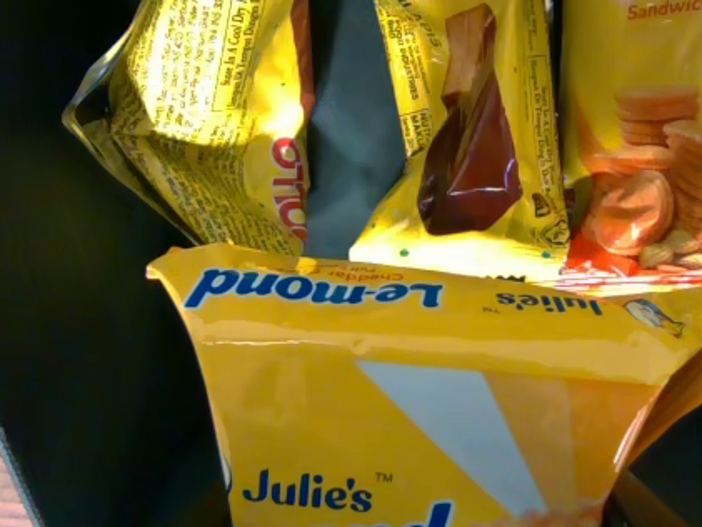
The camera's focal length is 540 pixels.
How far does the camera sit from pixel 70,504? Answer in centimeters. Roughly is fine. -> 11
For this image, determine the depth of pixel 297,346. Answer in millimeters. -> 62
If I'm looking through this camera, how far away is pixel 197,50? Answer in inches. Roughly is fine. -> 4
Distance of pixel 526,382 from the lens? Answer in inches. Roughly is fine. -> 2
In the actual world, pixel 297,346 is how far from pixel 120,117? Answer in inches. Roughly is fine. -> 3
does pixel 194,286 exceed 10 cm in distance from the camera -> no
